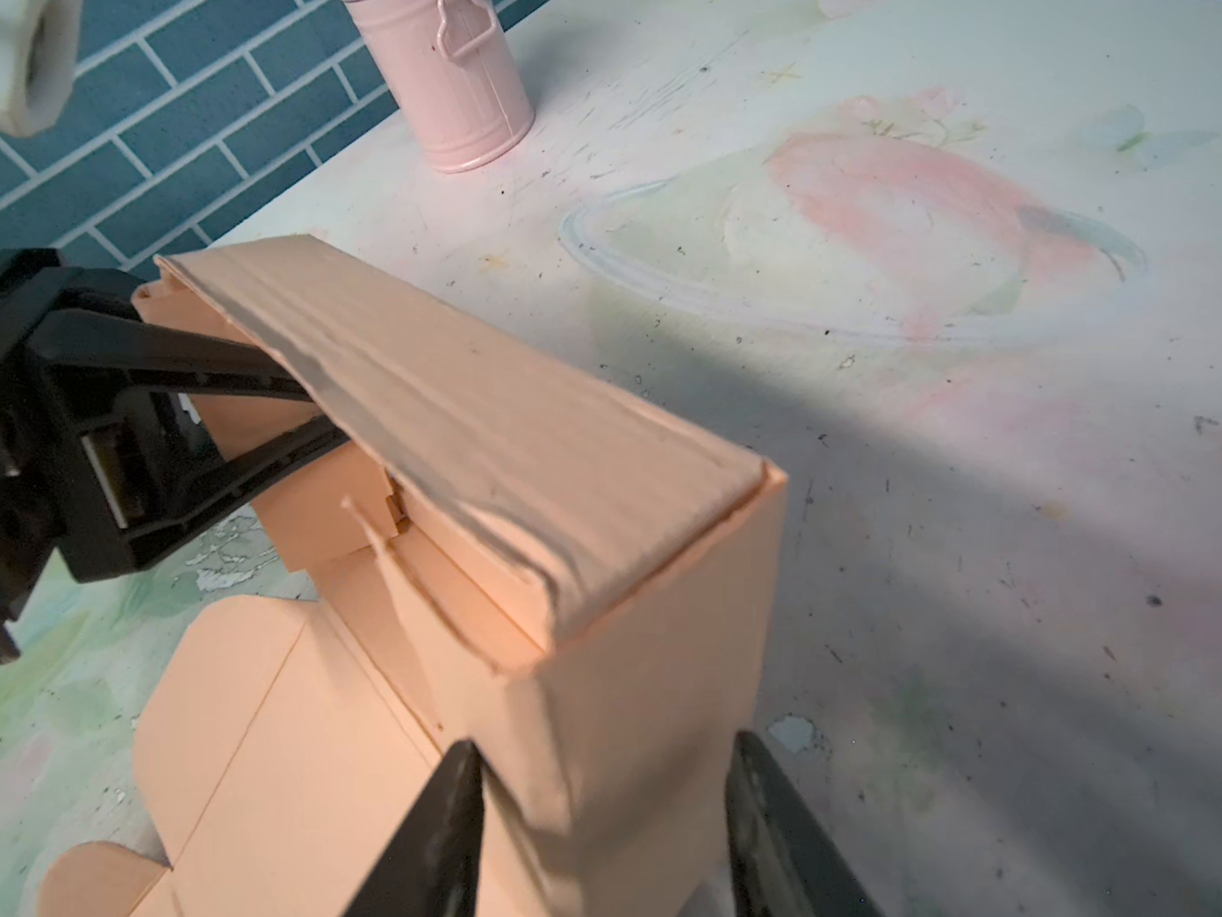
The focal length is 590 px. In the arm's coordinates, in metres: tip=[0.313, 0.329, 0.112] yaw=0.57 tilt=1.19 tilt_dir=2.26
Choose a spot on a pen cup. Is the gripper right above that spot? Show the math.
Pen cup: pixel (426, 18)
Going straight down, the gripper lands at: (698, 854)
Error right in the picture ≈ -0.113 m
Error up in the picture ≈ 0.407 m
Picture right, in the arm's axes = (cos(yaw), sin(yaw)) = (cos(0.57), sin(0.57)) = (0.842, 0.540)
Picture up, in the arm's axes = (-sin(yaw), cos(yaw)) = (-0.540, 0.842)
Move = error right × picture right + error up × picture up = -0.113 × (0.842, 0.540) + 0.407 × (-0.540, 0.842) = (-0.315, 0.282) m
Goal = tip + move = (0.313, 0.329) + (-0.315, 0.282) = (-0.002, 0.611) m
Distance to move = √((-0.315)² + 0.282²) = 0.423 m
Lined up (within 0.02 m)? 0.423 ≥ 0.02, so no
